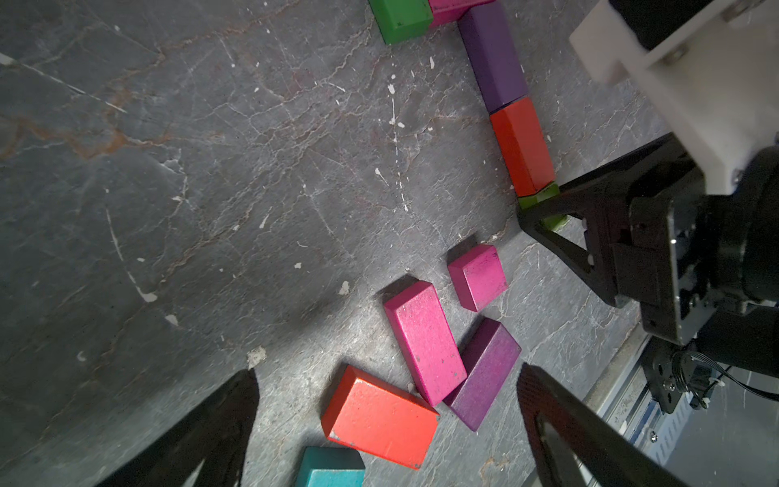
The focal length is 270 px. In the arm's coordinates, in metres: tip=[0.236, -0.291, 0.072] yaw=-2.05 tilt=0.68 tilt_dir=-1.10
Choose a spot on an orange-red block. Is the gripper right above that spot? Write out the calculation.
Orange-red block: at (379, 417)
Where the gripper would land: (342, 339)
Error right in the picture ≈ 0.017 m
Error up in the picture ≈ -0.036 m
Picture right, in the arm's axes = (cos(yaw), sin(yaw)) = (cos(-2.05), sin(-2.05)) = (-0.461, -0.887)
Picture up, in the arm's axes = (-sin(yaw), cos(yaw)) = (0.887, -0.461)
Move = error right × picture right + error up × picture up = 0.017 × (-0.461, -0.887) + (-0.036) × (0.887, -0.461) = (-0.040, 0.002) m
Target = tip + move = (0.236, -0.291) + (-0.040, 0.002) = (0.196, -0.289) m
Distance to move = √((-0.040)² + 0.002²) = 0.040 m
Lined up (within 0.02 m)? 0.040 ≥ 0.02, so no
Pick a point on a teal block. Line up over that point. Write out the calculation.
Teal block: at (331, 468)
Where the gripper would land: (342, 339)
Error right in the picture ≈ -0.009 m
Error up in the picture ≈ -0.053 m
Picture right, in the arm's axes = (cos(yaw), sin(yaw)) = (cos(-2.05), sin(-2.05)) = (-0.461, -0.887)
Picture up, in the arm's axes = (-sin(yaw), cos(yaw)) = (0.887, -0.461)
Move = error right × picture right + error up × picture up = -0.009 × (-0.461, -0.887) + (-0.053) × (0.887, -0.461) = (-0.043, 0.032) m
Target = tip + move = (0.236, -0.291) + (-0.043, 0.032) = (0.193, -0.259) m
Distance to move = √((-0.043)² + 0.032²) = 0.054 m
Lined up to begin with (within 0.02 m)? 0.054 ≥ 0.02, so no
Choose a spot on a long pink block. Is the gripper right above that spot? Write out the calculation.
Long pink block: at (423, 341)
Where the gripper would land: (342, 339)
Error right in the picture ≈ 0.042 m
Error up in the picture ≈ -0.003 m
Picture right, in the arm's axes = (cos(yaw), sin(yaw)) = (cos(-2.05), sin(-2.05)) = (-0.461, -0.887)
Picture up, in the arm's axes = (-sin(yaw), cos(yaw)) = (0.887, -0.461)
Move = error right × picture right + error up × picture up = 0.042 × (-0.461, -0.887) + (-0.003) × (0.887, -0.461) = (-0.022, -0.036) m
Target = tip + move = (0.236, -0.291) + (-0.022, -0.036) = (0.214, -0.327) m
Distance to move = √((-0.022)² + (-0.036)²) = 0.042 m
Lined up (within 0.02 m)? 0.042 ≥ 0.02, so no
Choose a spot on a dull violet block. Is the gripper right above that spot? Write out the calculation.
Dull violet block: at (485, 375)
Where the gripper would land: (342, 339)
Error right in the picture ≈ 0.089 m
Error up in the picture ≈ -0.029 m
Picture right, in the arm's axes = (cos(yaw), sin(yaw)) = (cos(-2.05), sin(-2.05)) = (-0.461, -0.887)
Picture up, in the arm's axes = (-sin(yaw), cos(yaw)) = (0.887, -0.461)
Move = error right × picture right + error up × picture up = 0.089 × (-0.461, -0.887) + (-0.029) × (0.887, -0.461) = (-0.067, -0.066) m
Target = tip + move = (0.236, -0.291) + (-0.067, -0.066) = (0.169, -0.357) m
Distance to move = √((-0.067)² + (-0.066)²) = 0.094 m
Lined up (within 0.02 m)? 0.094 ≥ 0.02, so no
